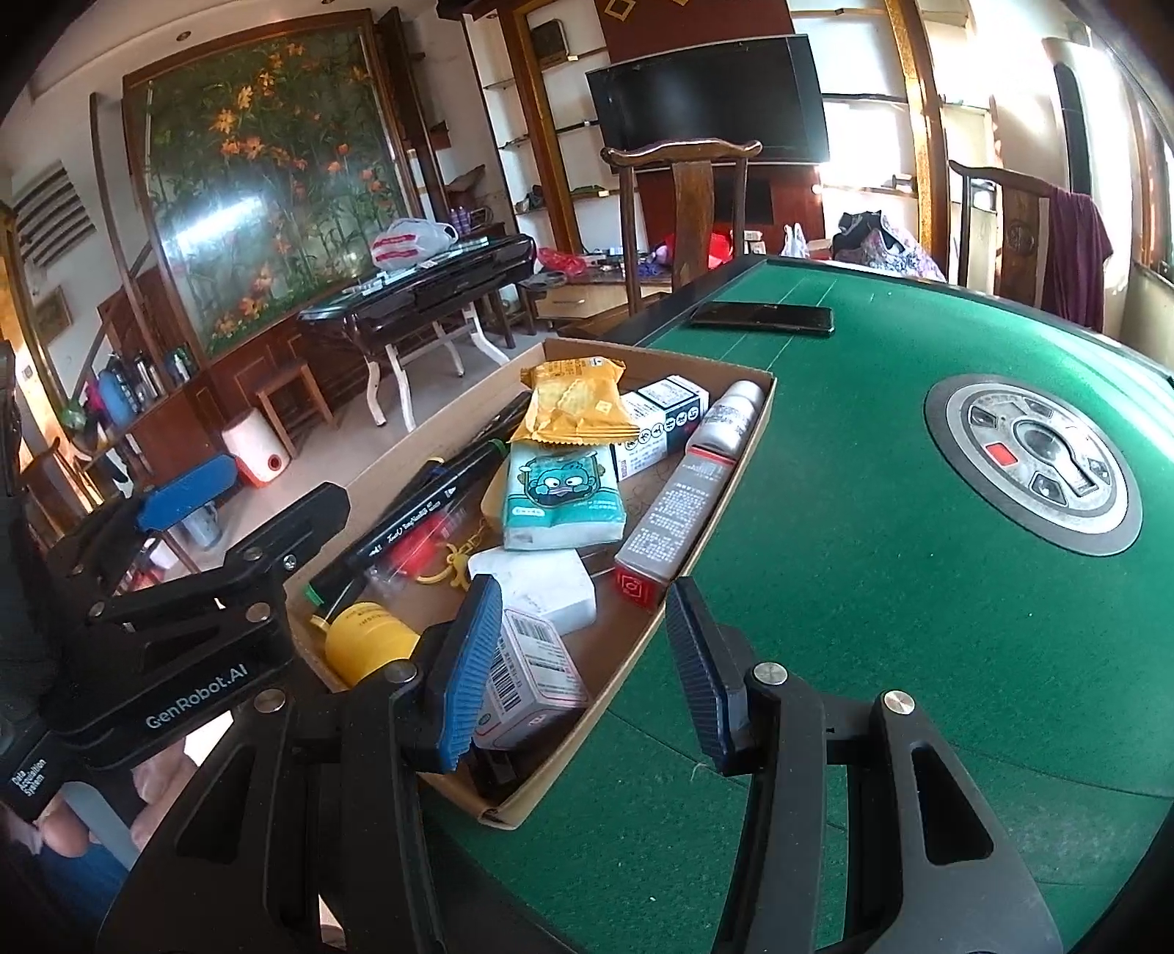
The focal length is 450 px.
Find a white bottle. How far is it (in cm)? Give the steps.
Pixel: (727, 423)
Opposite edges: (709, 410), (752, 431)
Size in the image = √((752 - 709)² + (431 - 410)²) = 48 px
True size ≈ 2.8 cm
Distance from the camera = focal length · true size / size in the image = 450 · 2.8 / 48 = 26.2 cm
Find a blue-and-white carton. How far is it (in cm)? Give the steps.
Pixel: (657, 426)
Opposite edges: (640, 388), (672, 453)
Size in the image = √((672 - 640)² + (453 - 388)²) = 72 px
True size ≈ 4.6 cm
Distance from the camera = focal length · true size / size in the image = 450 · 4.6 / 72 = 28.8 cm
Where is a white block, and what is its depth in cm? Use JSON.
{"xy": [544, 584], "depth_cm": 19.2}
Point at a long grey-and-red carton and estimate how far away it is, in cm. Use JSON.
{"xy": [672, 514], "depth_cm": 21.0}
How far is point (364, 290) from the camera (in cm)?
151.9
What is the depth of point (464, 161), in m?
2.756
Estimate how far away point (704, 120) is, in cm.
165.7
